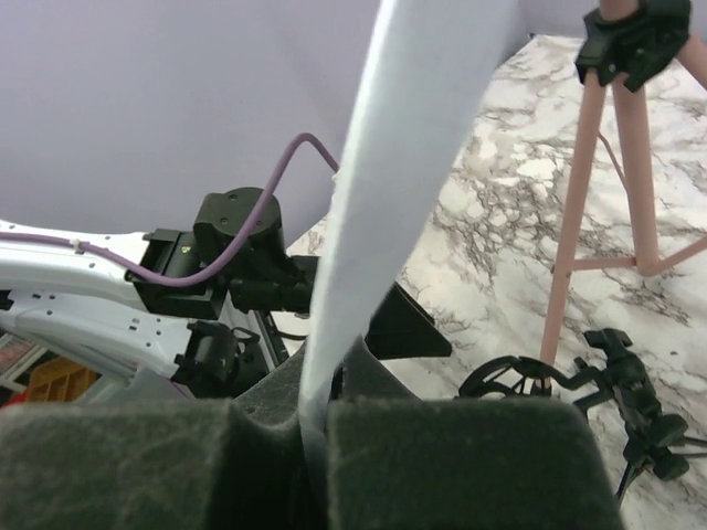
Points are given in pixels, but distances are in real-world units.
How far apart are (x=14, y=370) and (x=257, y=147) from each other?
2.29 m

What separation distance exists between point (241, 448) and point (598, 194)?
1.958 feet

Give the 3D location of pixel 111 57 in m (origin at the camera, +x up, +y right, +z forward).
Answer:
(0.298, -0.348, 0.605)

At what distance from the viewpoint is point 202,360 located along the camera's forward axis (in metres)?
0.54

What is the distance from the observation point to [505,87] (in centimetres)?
76.5

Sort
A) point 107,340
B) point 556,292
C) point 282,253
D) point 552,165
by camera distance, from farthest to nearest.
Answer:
point 552,165
point 107,340
point 282,253
point 556,292

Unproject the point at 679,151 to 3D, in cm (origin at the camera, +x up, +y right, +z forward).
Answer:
(13.9, 38.7, 51.2)

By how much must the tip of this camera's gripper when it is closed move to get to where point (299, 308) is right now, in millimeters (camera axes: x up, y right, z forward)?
(-19, -48, 262)

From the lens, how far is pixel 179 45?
63.1 cm

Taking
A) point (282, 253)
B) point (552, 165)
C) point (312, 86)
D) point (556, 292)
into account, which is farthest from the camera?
point (312, 86)

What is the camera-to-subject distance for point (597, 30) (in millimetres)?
254

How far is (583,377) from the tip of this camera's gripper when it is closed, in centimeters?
17.5

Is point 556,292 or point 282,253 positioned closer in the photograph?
point 556,292

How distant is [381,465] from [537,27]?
0.98m

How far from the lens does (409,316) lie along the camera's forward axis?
1.233 ft

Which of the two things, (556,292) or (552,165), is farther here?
(552,165)

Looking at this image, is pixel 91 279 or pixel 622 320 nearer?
pixel 91 279

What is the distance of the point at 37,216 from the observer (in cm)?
66.7

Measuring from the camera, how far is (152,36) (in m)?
0.61

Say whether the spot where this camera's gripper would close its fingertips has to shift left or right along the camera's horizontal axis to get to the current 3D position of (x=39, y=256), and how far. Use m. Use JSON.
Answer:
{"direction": "left", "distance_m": 0.289}

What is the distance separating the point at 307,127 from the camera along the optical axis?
768mm

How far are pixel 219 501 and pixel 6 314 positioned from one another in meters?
0.56

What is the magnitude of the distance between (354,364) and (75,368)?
8.009ft

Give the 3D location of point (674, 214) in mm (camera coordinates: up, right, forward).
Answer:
(59, 349, 470)

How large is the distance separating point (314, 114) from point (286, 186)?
5.48 inches

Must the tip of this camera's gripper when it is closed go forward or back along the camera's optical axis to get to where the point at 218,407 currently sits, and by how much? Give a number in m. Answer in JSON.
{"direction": "back", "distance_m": 0.113}

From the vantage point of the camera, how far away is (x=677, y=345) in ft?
1.30
